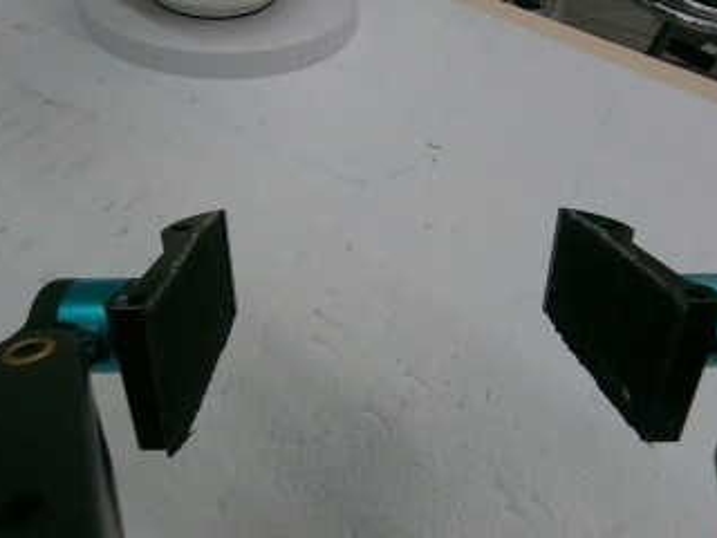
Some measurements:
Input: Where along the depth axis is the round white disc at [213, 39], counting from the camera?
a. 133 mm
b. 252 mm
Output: b
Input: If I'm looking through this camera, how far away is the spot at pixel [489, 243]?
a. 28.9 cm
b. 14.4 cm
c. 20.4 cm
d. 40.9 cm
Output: c
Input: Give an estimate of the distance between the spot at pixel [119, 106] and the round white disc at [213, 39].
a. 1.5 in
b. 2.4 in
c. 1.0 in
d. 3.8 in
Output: b
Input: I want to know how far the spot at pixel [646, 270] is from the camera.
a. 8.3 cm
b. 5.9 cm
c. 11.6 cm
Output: a
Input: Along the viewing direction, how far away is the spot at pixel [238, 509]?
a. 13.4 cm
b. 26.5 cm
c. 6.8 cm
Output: a
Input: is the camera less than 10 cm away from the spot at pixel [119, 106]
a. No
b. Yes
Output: a
